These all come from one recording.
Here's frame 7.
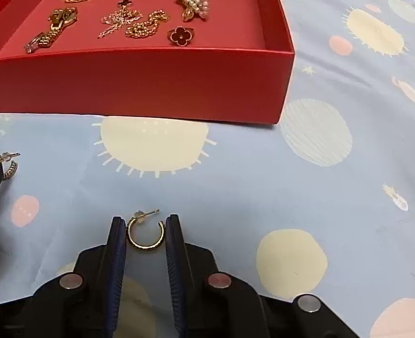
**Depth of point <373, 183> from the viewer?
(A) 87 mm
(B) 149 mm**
(B)

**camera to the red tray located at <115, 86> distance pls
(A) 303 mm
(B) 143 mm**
(B)

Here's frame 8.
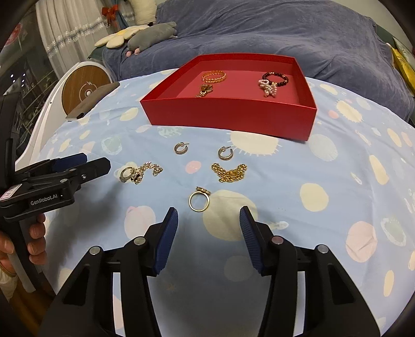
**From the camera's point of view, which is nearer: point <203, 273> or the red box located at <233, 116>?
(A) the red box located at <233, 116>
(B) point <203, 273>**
(B)

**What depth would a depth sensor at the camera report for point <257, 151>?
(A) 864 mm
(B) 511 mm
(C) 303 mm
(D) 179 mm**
(D)

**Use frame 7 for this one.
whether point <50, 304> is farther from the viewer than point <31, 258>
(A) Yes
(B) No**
(B)

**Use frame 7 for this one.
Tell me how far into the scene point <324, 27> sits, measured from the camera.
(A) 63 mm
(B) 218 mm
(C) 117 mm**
(B)

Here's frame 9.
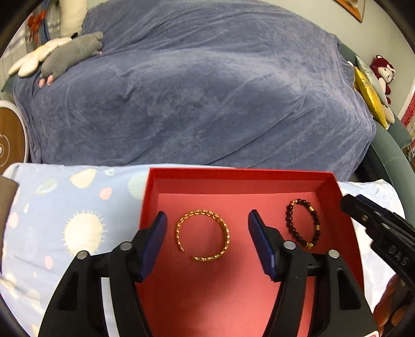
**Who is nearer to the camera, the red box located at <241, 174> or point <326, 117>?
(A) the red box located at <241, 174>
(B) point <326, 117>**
(A)

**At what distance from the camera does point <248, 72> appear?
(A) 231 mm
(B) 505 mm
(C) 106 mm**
(B)

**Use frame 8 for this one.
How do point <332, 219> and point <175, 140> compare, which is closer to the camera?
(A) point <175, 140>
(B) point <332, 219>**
(B)

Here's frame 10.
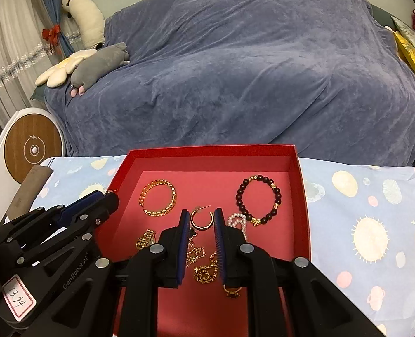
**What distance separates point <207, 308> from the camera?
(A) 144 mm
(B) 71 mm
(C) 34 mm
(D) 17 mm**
(A)

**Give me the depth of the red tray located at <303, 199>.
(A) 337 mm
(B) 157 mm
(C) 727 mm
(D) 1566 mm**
(B)

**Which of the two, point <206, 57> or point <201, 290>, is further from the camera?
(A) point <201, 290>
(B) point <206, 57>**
(B)

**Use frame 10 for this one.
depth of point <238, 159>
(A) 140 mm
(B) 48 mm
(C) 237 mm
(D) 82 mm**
(C)

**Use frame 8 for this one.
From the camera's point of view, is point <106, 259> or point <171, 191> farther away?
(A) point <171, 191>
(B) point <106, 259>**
(A)

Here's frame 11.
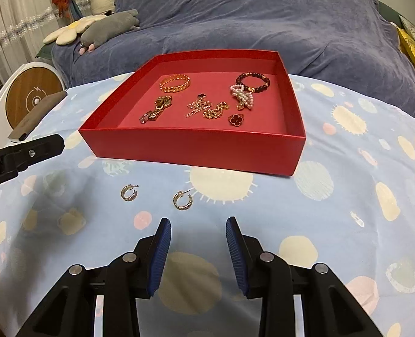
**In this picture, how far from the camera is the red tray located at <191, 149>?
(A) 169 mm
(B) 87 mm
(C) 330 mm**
(A)

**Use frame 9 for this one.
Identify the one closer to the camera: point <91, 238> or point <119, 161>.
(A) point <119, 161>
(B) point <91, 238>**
(B)

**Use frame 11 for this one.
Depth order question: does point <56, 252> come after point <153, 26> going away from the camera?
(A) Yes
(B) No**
(B)

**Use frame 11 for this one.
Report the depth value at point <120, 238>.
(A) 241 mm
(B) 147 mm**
(B)

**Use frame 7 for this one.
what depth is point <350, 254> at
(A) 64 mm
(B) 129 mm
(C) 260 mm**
(B)

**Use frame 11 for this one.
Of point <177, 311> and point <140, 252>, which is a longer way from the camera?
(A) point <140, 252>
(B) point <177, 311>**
(B)

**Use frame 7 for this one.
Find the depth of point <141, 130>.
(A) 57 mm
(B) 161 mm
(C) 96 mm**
(B)

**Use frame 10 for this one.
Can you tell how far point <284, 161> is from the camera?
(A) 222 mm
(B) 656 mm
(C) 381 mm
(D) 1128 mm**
(A)

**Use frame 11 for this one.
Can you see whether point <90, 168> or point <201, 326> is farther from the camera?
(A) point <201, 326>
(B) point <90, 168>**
(B)

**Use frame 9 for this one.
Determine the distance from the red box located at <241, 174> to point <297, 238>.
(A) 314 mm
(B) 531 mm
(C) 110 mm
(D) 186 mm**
(C)

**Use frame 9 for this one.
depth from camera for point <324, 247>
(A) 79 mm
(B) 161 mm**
(B)

